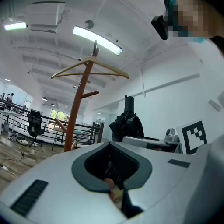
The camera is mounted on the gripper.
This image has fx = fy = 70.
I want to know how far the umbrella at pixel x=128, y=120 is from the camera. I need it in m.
About 0.166 metres
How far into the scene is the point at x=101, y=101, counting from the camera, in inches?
About 140.0 inches
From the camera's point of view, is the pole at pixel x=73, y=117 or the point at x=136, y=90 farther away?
The point at x=136, y=90
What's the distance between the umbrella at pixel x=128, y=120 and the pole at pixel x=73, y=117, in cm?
About 23.2 centimetres
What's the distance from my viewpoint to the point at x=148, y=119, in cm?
About 136.1 centimetres
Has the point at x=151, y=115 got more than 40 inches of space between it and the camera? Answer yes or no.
Yes
